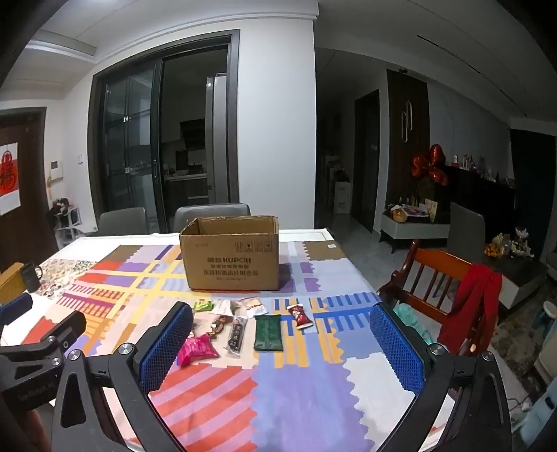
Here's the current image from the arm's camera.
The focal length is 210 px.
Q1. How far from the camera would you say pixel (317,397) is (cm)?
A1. 25.8 cm

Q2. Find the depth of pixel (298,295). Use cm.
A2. 50.7 cm

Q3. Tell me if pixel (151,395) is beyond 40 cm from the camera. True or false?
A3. False

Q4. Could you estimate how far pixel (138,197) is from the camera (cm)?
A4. 168.1 cm

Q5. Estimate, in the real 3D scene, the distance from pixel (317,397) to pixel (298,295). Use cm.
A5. 27.1 cm

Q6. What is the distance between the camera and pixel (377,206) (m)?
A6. 2.746 m

